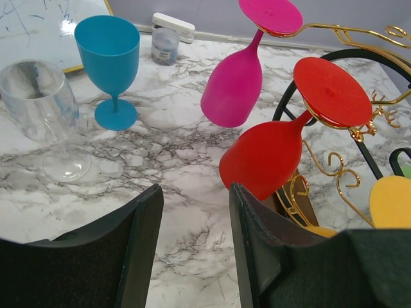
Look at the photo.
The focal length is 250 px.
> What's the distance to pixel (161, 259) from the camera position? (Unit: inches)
Roughly 14.3 inches from the viewpoint.
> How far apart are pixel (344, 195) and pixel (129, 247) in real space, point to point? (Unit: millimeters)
My estimate is 527 millimeters.
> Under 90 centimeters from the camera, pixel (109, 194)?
yep
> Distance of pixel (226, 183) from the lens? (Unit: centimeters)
Maybe 31.7 centimeters.
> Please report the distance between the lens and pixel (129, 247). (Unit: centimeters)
It's about 8.6 centimeters away.
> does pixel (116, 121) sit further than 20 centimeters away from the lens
yep
